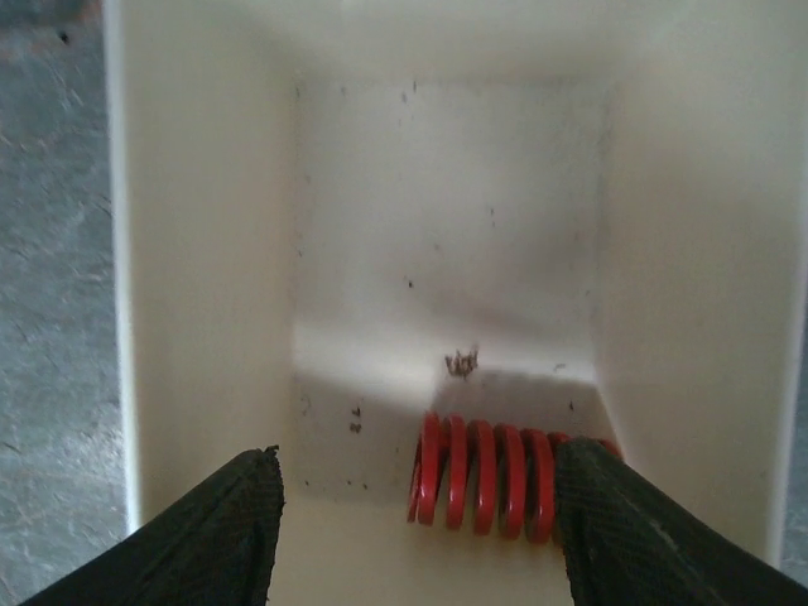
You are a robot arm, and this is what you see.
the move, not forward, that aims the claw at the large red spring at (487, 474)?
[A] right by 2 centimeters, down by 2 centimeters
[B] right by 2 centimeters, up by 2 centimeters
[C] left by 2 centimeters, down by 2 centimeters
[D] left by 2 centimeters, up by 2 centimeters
A
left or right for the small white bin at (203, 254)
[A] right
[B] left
B
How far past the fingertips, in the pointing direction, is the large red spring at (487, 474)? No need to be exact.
2 centimeters
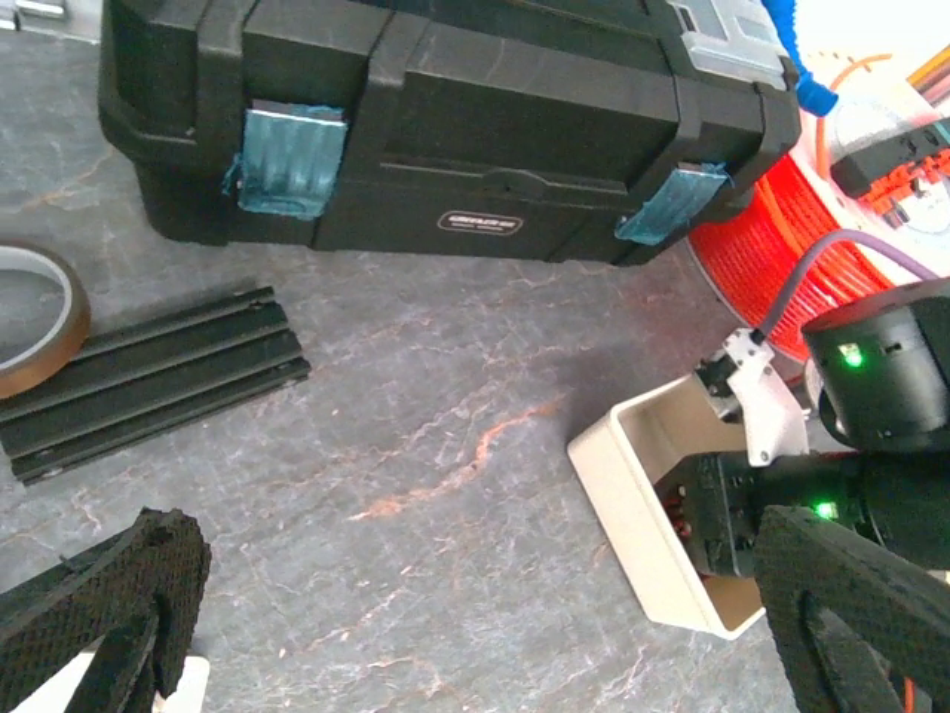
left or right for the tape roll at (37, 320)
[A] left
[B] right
A
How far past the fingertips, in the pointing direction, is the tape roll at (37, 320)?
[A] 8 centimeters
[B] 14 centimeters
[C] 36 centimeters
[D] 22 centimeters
D
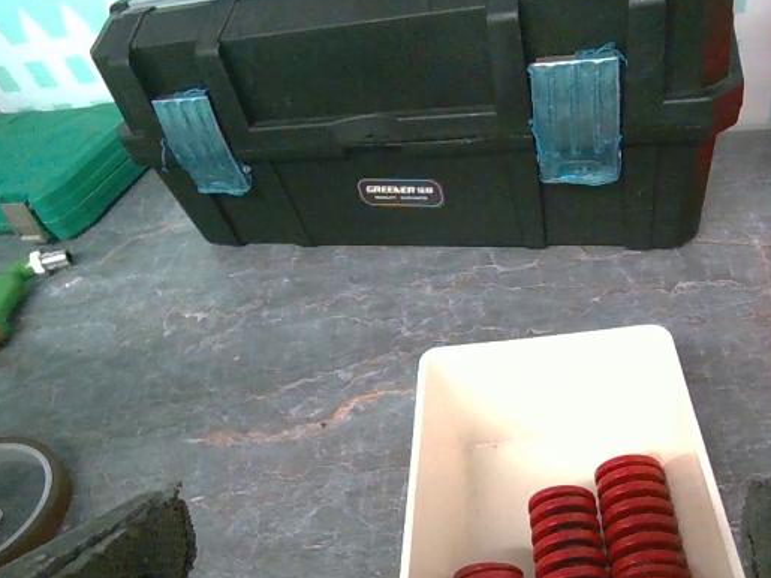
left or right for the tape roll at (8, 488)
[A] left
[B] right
A
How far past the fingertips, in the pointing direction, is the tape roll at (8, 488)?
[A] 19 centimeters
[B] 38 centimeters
A
